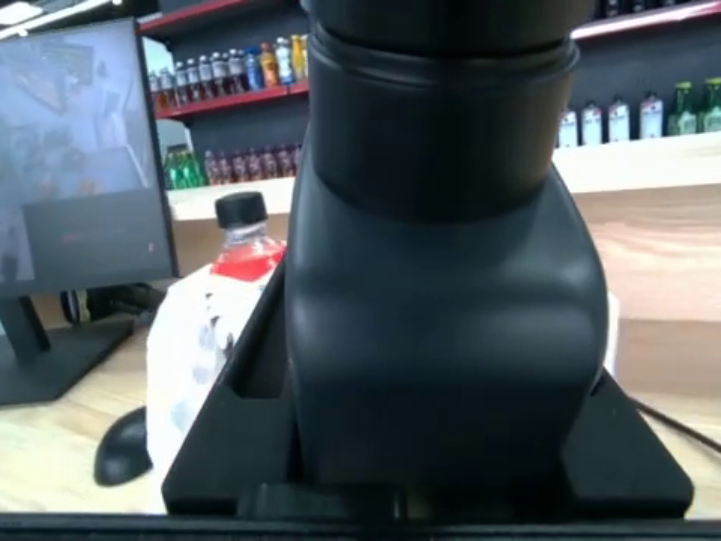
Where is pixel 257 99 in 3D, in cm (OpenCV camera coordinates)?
(-45.8, -75.9, 219.7)

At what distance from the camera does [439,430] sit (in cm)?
6.3

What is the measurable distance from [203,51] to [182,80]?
0.192 m

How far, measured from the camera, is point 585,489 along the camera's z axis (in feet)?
0.218

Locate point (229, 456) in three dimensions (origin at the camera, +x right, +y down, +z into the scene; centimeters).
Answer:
(-1.9, 2.7, 7.1)

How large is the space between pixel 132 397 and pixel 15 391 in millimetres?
154

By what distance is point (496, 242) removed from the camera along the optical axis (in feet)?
0.199

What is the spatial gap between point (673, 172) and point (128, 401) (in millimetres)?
554

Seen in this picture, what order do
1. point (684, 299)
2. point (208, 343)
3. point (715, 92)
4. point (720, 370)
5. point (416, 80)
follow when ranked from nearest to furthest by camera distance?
1. point (416, 80)
2. point (208, 343)
3. point (720, 370)
4. point (684, 299)
5. point (715, 92)

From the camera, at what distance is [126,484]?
40.3 cm

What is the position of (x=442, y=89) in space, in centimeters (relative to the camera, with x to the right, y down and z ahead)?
(0.9, -1.9, 5.2)

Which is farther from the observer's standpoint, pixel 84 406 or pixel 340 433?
pixel 84 406

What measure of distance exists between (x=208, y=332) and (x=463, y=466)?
0.324 metres

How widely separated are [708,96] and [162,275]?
1.805 metres

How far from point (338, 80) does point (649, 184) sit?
0.395 meters

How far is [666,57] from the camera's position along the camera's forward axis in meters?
1.701

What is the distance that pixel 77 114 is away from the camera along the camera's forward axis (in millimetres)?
545

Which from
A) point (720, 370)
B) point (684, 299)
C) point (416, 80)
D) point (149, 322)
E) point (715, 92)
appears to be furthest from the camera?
point (715, 92)

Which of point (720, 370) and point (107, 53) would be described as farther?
point (107, 53)

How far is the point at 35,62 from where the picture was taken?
534mm

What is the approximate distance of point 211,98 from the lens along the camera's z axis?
2.161 m

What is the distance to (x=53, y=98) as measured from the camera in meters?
0.542

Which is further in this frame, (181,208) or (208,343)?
(181,208)
